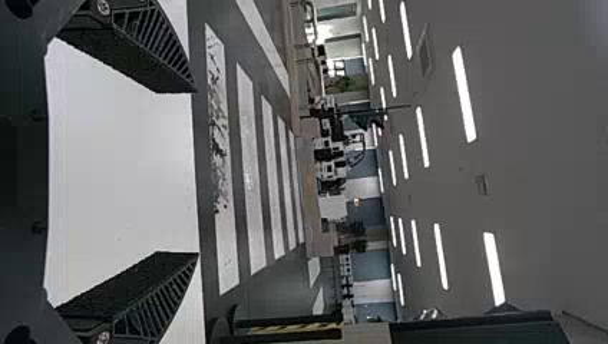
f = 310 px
[request] Depth comparison between the point at (377, 293) and the point at (591, 112): which is farther? Use a full sentence.
[reply] In this photo, of the point at (377, 293) and the point at (591, 112), the more distant one is the point at (377, 293).
[request] In this image, which is closer: the point at (501, 102) or the point at (564, 237)? Use a full sentence.
[reply] Of the point at (501, 102) and the point at (564, 237), nearest the camera position is the point at (564, 237).
[request] The point at (456, 231) is how far from the camera? Roughly is fine. Tell me briefly.
[reply] The depth of the point at (456, 231) is 5.0 m.
[request] What depth would a depth sensor at the camera report for the point at (215, 211)? Roughly is fine. Use a full sentence.
[reply] Along the camera's viewing axis, the point at (215, 211) is 2.4 m out.
[request] Let me check the distance from the point at (564, 237) to the point at (215, 211). Roughly is fine. Use a full sentence.
[reply] The point at (564, 237) and the point at (215, 211) are 2.8 m apart.
